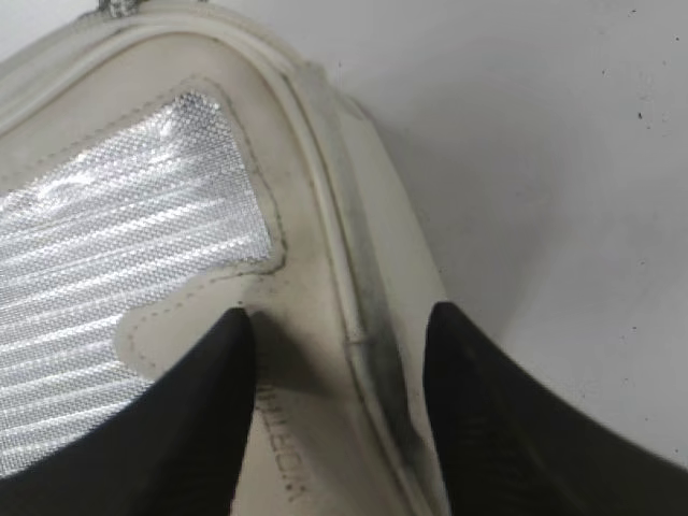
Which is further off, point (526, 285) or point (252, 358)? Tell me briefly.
Point (526, 285), it's more distant.

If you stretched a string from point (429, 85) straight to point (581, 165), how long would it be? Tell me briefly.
Straight line: 2.9 inches.

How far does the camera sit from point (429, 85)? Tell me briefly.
I'd estimate 9.1 inches.

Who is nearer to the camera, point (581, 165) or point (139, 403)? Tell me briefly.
Point (139, 403) is in front.

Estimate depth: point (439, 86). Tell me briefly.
9.1 inches, roughly.

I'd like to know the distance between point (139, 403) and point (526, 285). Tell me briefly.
About 7.5 inches.

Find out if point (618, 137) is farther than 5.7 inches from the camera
Yes.

